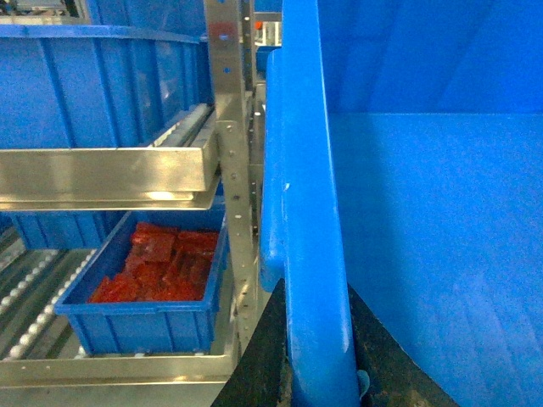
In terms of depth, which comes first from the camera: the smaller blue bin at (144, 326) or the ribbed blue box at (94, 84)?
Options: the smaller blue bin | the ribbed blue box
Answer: the ribbed blue box
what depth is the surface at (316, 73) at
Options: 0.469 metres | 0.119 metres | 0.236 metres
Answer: 0.119 metres
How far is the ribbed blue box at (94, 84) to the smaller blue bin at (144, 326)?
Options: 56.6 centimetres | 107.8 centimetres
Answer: 56.6 centimetres
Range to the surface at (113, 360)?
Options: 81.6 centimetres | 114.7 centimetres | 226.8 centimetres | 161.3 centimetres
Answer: 81.6 centimetres
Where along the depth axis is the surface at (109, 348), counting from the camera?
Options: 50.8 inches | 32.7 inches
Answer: 32.7 inches
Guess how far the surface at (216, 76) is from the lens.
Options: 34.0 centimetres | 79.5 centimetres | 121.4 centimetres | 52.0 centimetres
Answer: 52.0 centimetres
